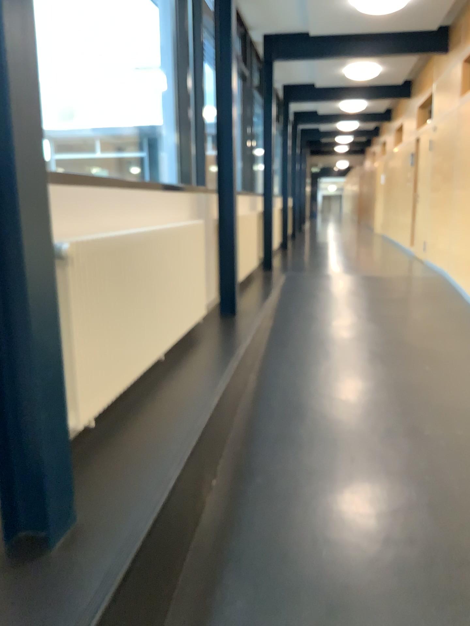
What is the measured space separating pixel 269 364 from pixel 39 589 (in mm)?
2873

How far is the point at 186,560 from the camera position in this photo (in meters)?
2.09

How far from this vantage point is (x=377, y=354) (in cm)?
425

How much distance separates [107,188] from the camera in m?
2.65

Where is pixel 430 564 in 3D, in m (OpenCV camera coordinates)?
(0.77, 1.01, 2.07)

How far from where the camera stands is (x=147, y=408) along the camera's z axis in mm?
2568

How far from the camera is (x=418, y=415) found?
128 inches

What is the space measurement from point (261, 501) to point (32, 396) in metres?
1.38

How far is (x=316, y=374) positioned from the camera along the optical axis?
390 centimetres

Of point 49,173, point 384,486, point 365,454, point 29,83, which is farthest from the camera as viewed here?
point 365,454

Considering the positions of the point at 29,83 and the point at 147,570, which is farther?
the point at 147,570

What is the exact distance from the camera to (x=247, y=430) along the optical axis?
10.3 feet

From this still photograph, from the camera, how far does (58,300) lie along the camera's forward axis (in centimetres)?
181

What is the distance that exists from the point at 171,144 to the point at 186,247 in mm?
1023

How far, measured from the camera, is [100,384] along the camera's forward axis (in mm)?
2277

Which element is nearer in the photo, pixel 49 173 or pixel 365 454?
pixel 49 173

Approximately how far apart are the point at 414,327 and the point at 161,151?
2719 mm

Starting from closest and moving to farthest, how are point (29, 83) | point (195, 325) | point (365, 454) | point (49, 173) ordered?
point (29, 83) → point (49, 173) → point (365, 454) → point (195, 325)

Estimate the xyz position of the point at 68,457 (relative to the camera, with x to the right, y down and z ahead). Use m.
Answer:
(-0.63, 0.58, 2.03)

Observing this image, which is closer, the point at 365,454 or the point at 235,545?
the point at 235,545

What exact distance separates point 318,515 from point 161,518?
0.84 m

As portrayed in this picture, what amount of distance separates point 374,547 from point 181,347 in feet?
6.06

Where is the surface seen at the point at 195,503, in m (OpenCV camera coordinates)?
(-0.16, 0.85, 2.29)
